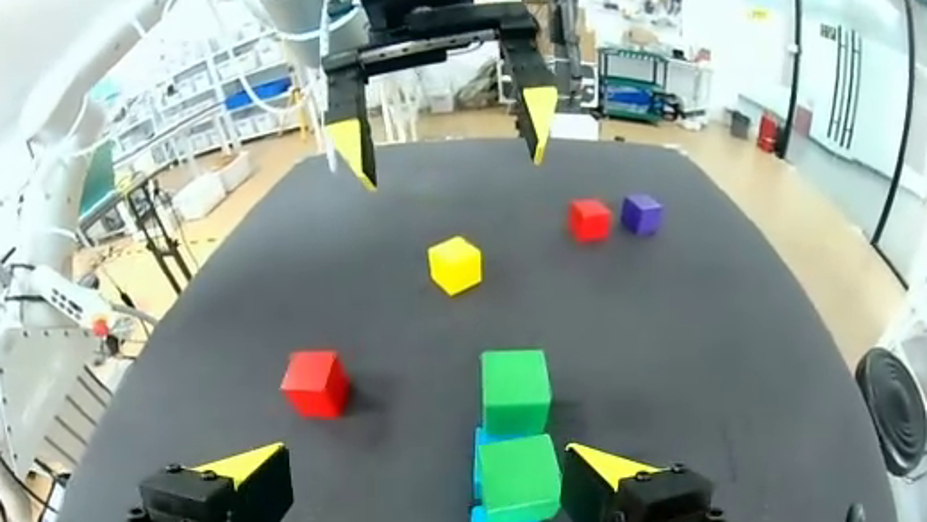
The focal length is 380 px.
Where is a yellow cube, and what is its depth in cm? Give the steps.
Pixel: (454, 260)
Endpoints: (431, 276), (481, 252)
Size in the image = √((481 − 431)² + (276 − 252)²) = 55 px
Physical size ≈ 4.5 cm
Depth = focal length × physical size ÷ size in the image = 380 × 4.5 ÷ 55 = 31.1 cm
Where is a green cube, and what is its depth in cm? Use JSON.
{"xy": [518, 469], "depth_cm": 13.5}
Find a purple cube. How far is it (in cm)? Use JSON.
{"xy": [640, 210], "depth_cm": 32.3}
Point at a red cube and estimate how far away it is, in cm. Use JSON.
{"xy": [315, 385], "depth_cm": 21.1}
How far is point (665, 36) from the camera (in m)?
2.83
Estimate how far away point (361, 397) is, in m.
0.24
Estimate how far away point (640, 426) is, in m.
0.20
